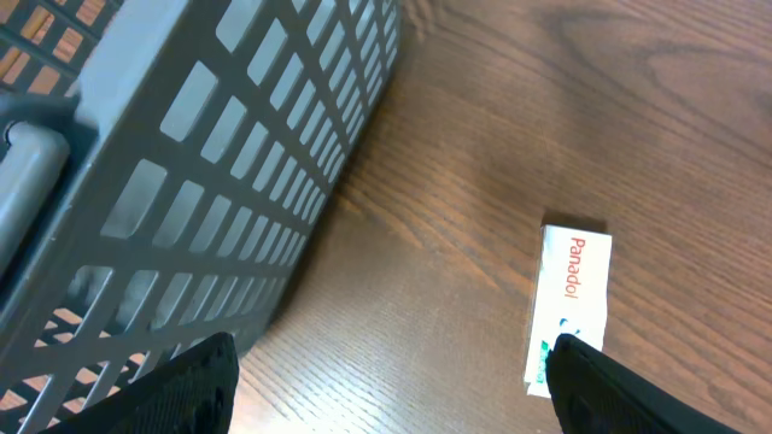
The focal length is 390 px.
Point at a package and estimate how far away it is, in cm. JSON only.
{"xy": [572, 279], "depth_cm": 28.8}
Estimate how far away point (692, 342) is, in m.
0.302
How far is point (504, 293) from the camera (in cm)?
32.8
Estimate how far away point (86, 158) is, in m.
0.106
